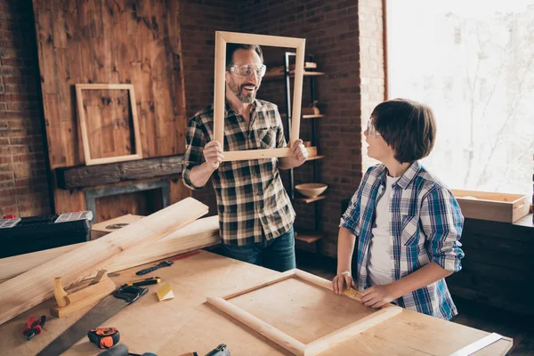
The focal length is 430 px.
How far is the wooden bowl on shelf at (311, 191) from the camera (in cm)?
428.1
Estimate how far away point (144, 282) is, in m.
1.639
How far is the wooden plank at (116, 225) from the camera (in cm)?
231.9
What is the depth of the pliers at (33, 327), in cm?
131.7
